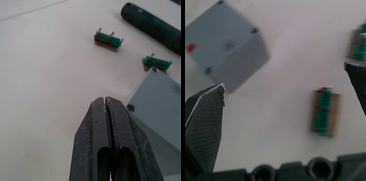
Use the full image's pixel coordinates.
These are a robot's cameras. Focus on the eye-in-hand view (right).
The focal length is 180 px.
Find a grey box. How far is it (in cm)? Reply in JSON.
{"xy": [223, 44], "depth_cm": 17.4}
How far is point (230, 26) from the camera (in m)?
0.183
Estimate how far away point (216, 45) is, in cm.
17.5
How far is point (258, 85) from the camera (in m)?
0.211
